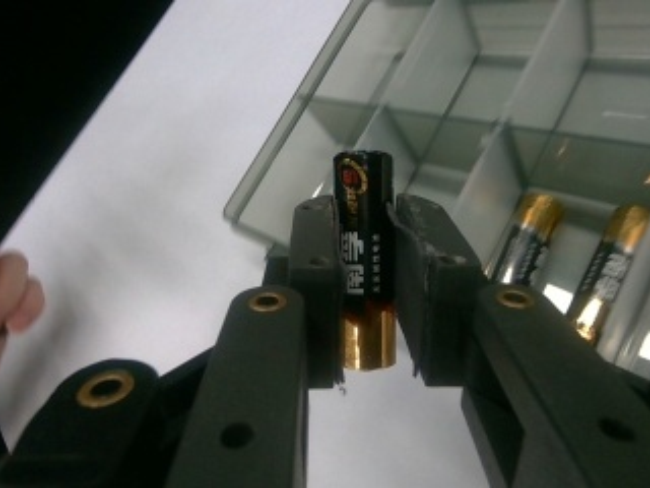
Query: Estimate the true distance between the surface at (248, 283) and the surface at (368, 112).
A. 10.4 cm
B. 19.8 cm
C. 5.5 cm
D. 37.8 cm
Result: A. 10.4 cm
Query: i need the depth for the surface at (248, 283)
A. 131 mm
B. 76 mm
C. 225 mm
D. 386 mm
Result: C. 225 mm
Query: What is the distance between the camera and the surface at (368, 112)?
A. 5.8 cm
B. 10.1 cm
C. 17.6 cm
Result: C. 17.6 cm
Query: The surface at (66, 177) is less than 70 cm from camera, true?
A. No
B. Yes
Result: B. Yes
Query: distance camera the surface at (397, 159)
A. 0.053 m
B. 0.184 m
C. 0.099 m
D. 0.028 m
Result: B. 0.184 m
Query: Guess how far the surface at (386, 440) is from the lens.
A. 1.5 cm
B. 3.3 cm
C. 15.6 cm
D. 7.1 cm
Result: C. 15.6 cm
